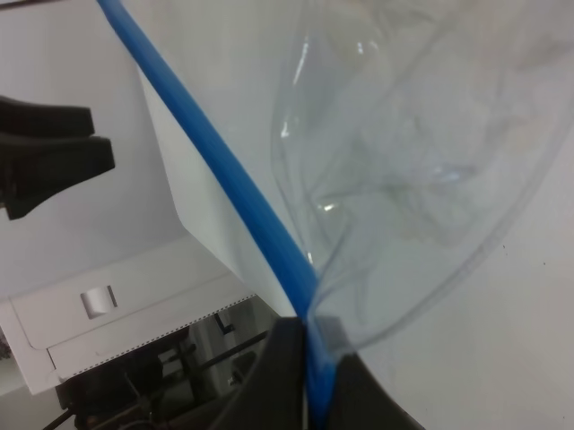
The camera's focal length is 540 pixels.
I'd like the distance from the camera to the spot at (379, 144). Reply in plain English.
The estimated depth of the spot at (379, 144) from the camera is 294 mm.

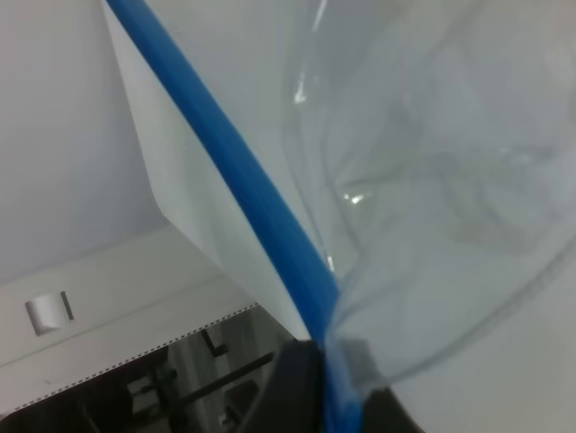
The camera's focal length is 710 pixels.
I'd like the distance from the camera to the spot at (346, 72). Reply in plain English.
The estimated depth of the spot at (346, 72) from the camera is 347 mm.

